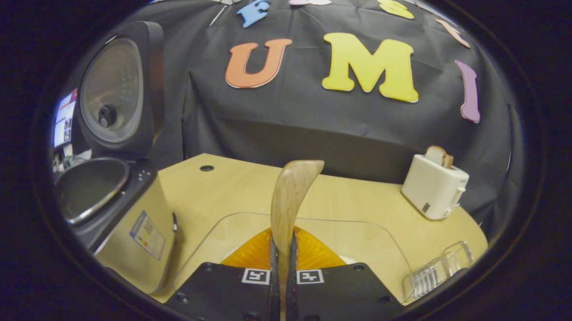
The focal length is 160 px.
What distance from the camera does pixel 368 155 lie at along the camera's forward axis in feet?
1.80

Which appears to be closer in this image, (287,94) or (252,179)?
(252,179)

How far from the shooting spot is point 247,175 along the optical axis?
1.729ft

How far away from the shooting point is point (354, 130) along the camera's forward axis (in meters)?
0.54

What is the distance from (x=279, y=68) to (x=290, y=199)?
2.235 feet

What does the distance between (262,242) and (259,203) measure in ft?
0.86

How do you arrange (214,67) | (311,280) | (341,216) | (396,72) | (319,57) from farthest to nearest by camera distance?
(214,67) > (319,57) > (396,72) > (341,216) > (311,280)

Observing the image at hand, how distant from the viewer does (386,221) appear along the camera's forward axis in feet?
1.02

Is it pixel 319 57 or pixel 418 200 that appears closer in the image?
pixel 418 200

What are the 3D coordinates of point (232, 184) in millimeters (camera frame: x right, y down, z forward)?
(-151, 77, 443)

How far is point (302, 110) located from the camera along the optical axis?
597 mm

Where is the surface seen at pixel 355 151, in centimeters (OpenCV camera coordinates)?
(25.4, -3.9, 56.4)

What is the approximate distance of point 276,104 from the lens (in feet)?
2.07

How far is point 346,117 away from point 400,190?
367 mm

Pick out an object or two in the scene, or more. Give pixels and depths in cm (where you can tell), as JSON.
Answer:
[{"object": "wooden spoon", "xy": [291, 194], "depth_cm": 10.3}, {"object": "clear container", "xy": [362, 226]}, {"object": "cooker", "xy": [116, 213]}, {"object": "white toaster", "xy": [434, 186]}, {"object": "clear slotted holder", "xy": [437, 270]}]

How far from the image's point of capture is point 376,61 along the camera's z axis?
0.43m

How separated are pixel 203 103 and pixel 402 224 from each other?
1028mm

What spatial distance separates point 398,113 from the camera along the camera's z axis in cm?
45.6
